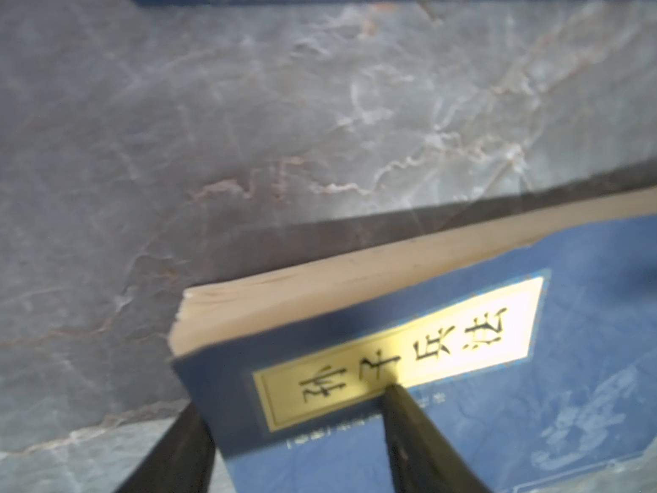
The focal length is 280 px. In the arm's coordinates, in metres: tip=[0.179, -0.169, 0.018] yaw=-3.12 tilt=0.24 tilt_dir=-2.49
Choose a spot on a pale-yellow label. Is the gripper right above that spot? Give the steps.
Pale-yellow label: pixel (475, 335)
Spot straight below the gripper: (294, 404)
Gap right in the image ≈ 0.050 m
Gap up in the image ≈ 0.029 m
Image right, in the arm's axes = (cos(yaw), sin(yaw)) = (cos(-3.12), sin(-3.12)) = (-1.000, -0.022)
Image up, in the arm's axes = (-sin(yaw), cos(yaw)) = (0.022, -1.000)
Move = gap right × image right + gap up × image up = 0.050 × (-1.000, -0.022) + 0.029 × (0.022, -1.000) = (-0.049, -0.030) m
New position = tip + move = (0.179, -0.169) + (-0.049, -0.030) = (0.130, -0.199) m
Length of the move = √((-0.049)² + (-0.030)²) = 0.057 m
Lined up (within 0.02 m)? 0.057 ≥ 0.02, so no
